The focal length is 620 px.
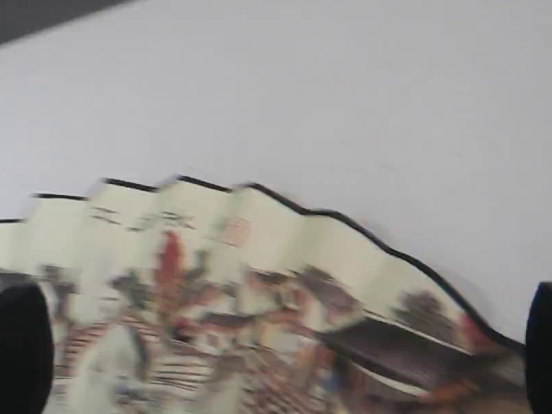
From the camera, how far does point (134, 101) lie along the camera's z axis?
0.406m

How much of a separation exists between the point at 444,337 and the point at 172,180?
0.590ft

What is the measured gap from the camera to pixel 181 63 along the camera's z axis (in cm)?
40.4

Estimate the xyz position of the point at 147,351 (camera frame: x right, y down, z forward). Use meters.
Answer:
(-0.064, 0.071, 0.311)

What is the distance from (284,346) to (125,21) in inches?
11.45

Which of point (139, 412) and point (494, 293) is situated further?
point (139, 412)

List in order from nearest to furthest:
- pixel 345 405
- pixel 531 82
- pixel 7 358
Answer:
pixel 7 358, pixel 345 405, pixel 531 82

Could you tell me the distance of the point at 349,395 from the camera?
0.816ft

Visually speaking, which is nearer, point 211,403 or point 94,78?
point 211,403

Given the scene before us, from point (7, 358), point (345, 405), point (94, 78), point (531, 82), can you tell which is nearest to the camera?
point (7, 358)

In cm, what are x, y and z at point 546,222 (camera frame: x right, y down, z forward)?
(11.4, 0.7, 26.0)

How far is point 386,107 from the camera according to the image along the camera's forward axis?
0.320m

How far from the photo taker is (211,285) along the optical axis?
312 millimetres

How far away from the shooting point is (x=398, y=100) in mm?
319

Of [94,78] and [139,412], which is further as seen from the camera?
[94,78]

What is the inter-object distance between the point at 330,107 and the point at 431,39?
65mm

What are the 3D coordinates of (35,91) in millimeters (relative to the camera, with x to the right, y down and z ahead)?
(-178, -86, 458)

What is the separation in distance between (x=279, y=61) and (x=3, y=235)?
0.207m

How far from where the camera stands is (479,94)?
0.987ft

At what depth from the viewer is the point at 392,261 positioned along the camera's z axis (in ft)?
0.913

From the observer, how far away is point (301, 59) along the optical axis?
14.21 inches

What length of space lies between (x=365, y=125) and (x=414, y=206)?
0.184 feet

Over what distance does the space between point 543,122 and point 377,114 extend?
0.263 feet
